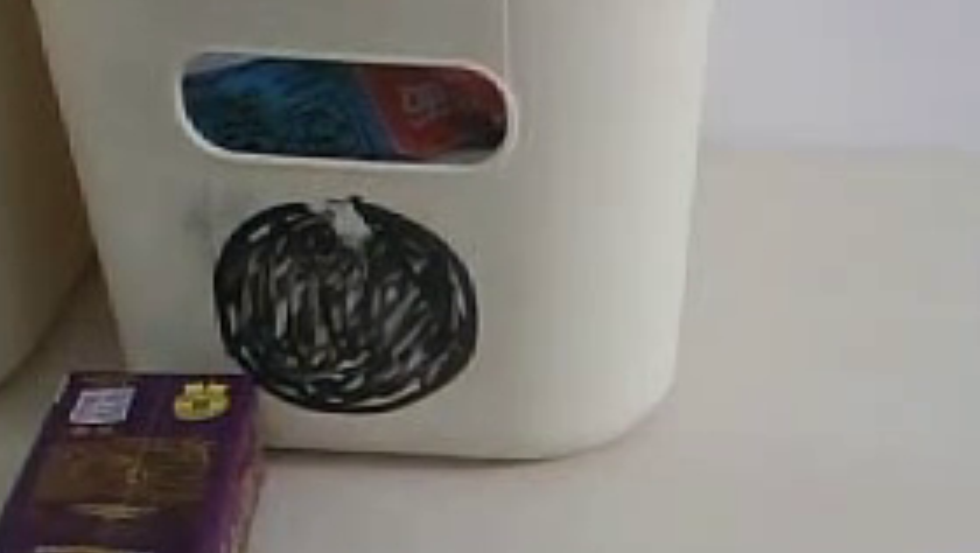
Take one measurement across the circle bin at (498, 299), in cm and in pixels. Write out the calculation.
Real span ≈ 15.6 cm
Edges: (90, 199), (702, 84)
Span in the image = √((702 - 90)² + (199 - 84)²) = 623 px
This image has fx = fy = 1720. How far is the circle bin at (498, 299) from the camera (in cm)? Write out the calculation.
Distance = focal length · real span / span in the image = 1720 · 15.6 / 623 = 43.1 cm
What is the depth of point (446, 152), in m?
0.45
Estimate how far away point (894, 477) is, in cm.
47.7
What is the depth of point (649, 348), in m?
0.47
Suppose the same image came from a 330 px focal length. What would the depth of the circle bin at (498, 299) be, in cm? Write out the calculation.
Distance = focal length · real span / span in the image = 330 · 15.6 / 623 = 8.3 cm
